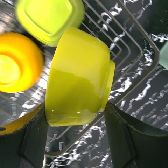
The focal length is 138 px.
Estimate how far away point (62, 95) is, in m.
0.11
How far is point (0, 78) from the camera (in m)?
0.21
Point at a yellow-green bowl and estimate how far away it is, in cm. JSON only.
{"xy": [77, 77], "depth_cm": 10.8}
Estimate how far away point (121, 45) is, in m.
0.29
